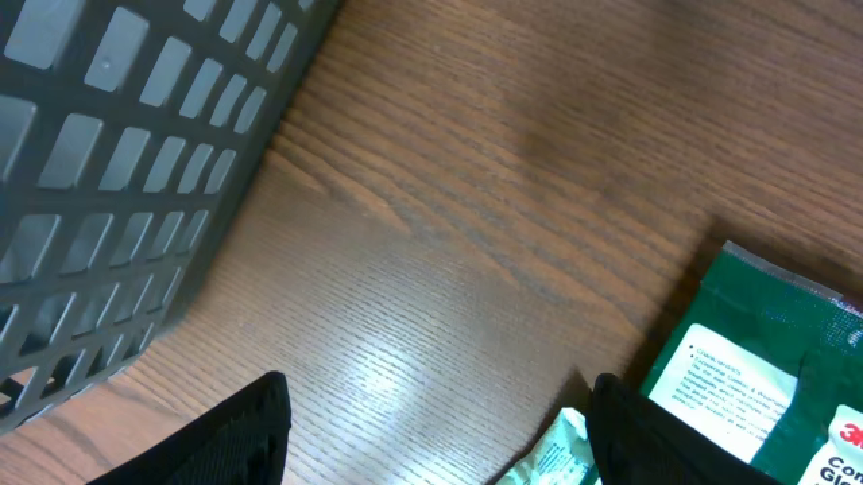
forward reach from the gripper tips to the green package at (x=757, y=376):
8.8 centimetres
TCP aim correction toward the grey basket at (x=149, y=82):
10.2 centimetres left; 5.5 centimetres up
the green package at (x=757, y=376) L-R distance from jaws:
15.5 centimetres right
gripper advance needed to reach the grey basket:
9.4 centimetres
